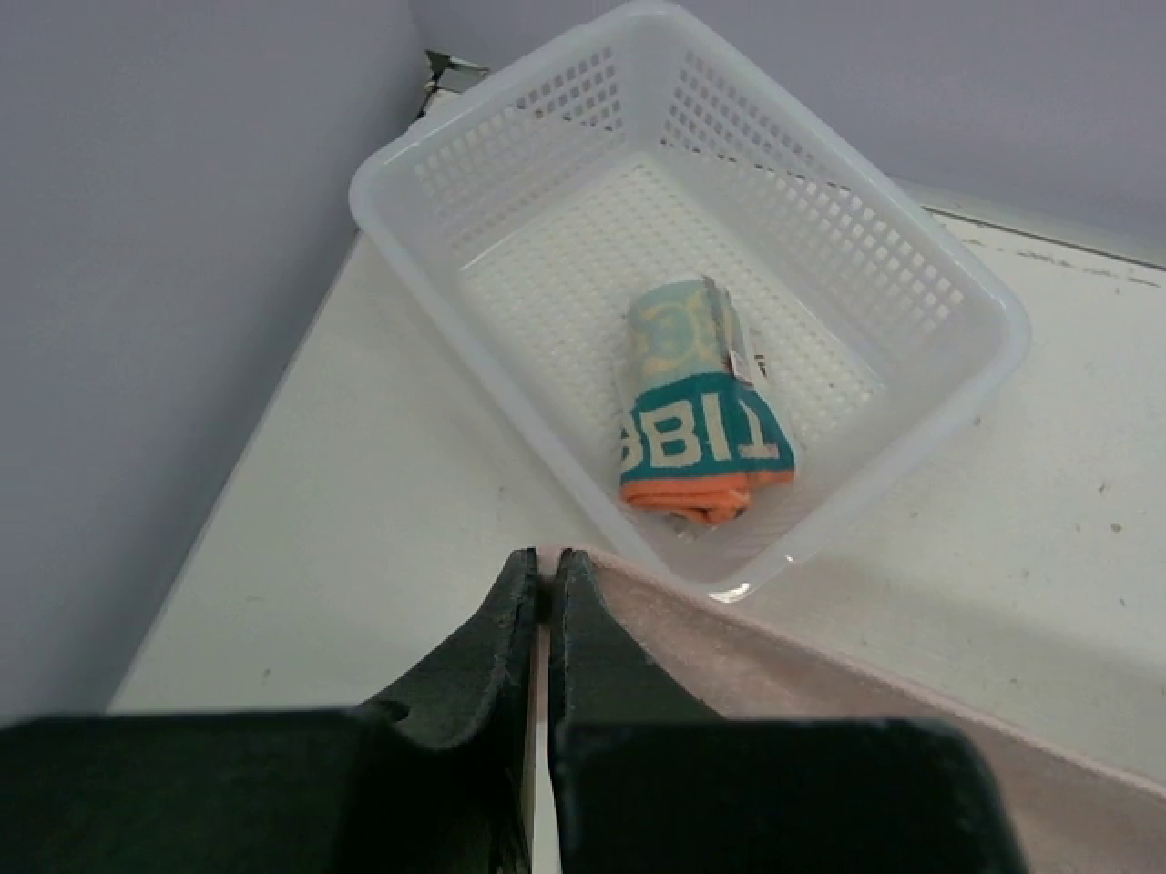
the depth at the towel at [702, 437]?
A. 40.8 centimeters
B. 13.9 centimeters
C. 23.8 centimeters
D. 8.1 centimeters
A.
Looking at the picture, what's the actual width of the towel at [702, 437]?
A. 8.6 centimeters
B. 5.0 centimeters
A.
